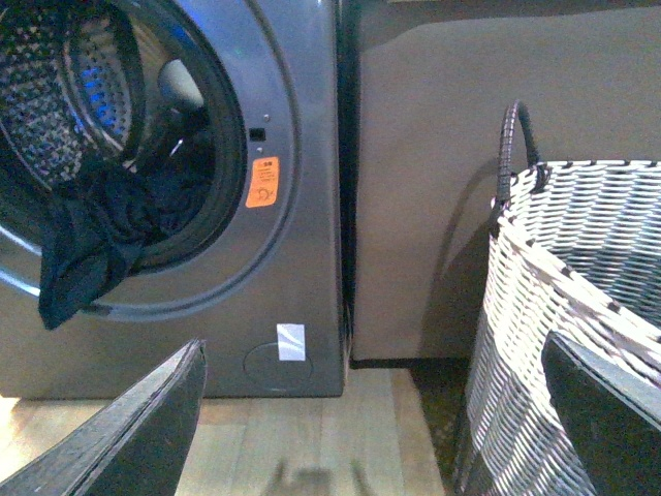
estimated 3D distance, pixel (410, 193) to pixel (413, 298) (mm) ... 140
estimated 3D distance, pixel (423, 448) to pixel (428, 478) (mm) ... 40
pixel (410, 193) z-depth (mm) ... 388
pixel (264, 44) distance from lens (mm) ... 320
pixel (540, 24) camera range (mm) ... 296
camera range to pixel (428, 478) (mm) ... 558
